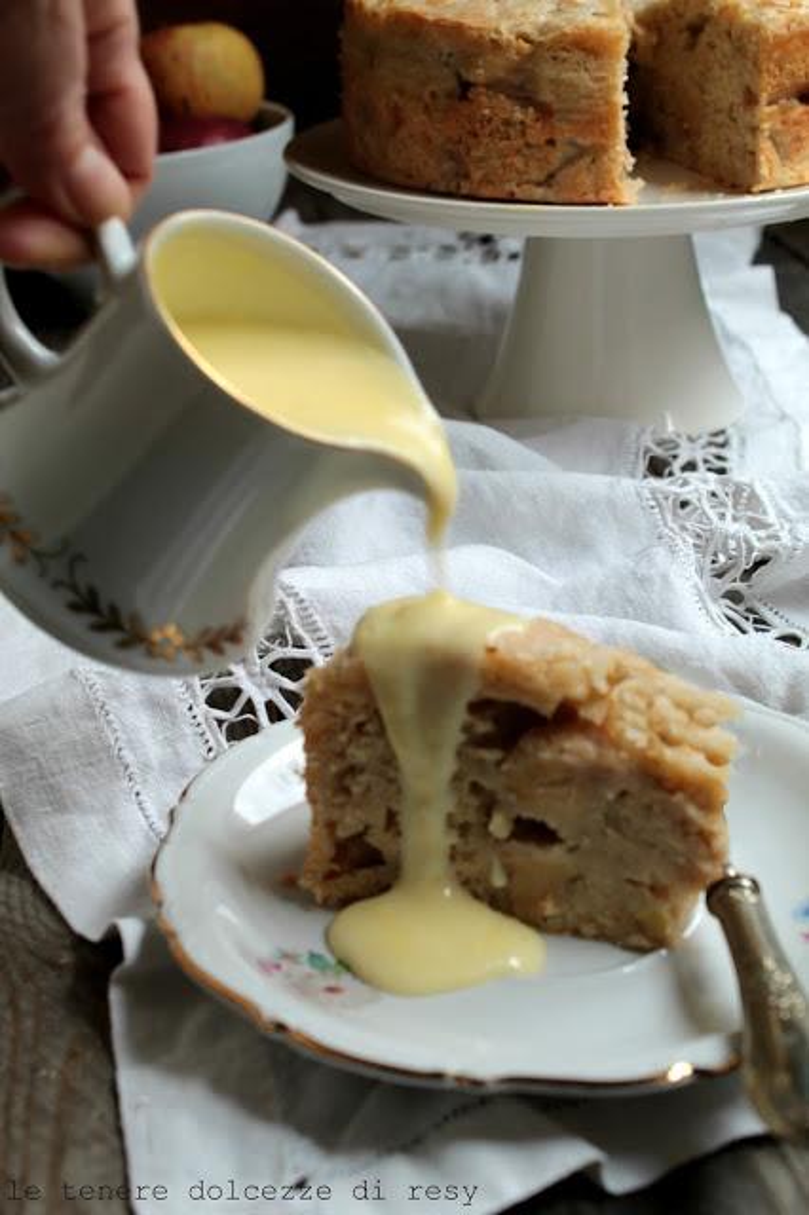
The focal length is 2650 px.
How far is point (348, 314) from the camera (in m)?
0.686
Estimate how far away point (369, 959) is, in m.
0.685
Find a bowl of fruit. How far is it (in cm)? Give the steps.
Location: (211, 126)
Edge pixels: (200, 21), (223, 209)
Span in the image = √((223 − 200)² + (209 − 21)²) = 189 px
Real span ≈ 8.1 cm
Depth = focal length × real span ÷ span in the image = 2650 × 8.1 ÷ 189 = 113.6 cm
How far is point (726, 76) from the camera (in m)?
1.000
